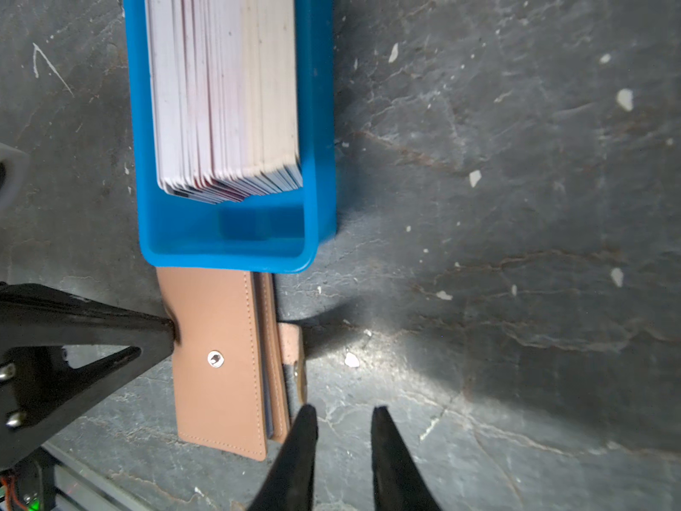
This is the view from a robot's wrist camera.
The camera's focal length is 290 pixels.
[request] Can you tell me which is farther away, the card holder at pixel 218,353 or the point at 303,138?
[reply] the card holder at pixel 218,353
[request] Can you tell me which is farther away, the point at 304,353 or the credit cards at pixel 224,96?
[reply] the point at 304,353
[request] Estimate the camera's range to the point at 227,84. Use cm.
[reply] 10.1 cm
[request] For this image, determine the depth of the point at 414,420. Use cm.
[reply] 13.6 cm
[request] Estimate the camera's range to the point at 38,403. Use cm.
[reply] 14.1 cm
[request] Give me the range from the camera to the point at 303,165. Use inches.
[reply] 4.0 in
